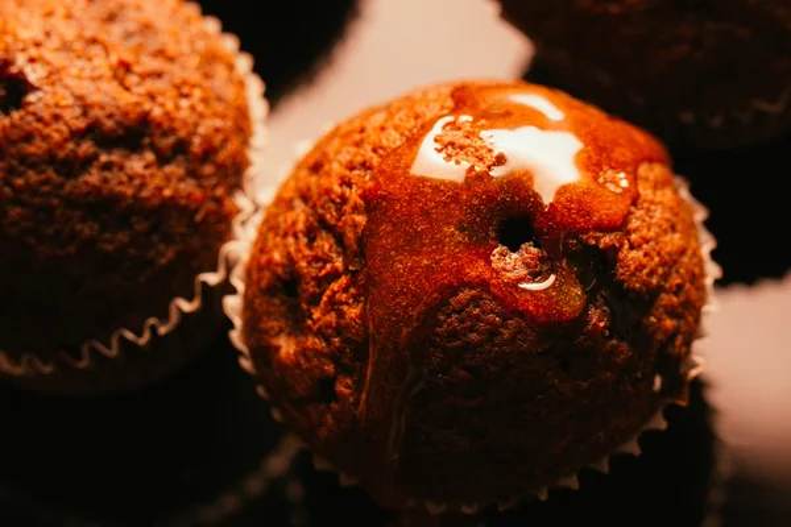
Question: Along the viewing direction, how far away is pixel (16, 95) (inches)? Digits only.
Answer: 8

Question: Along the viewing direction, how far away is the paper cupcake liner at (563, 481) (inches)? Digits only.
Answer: 8

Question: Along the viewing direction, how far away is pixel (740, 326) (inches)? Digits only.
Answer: 9

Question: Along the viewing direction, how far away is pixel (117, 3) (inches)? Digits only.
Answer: 8

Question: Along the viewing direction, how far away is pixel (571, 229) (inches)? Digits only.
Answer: 7

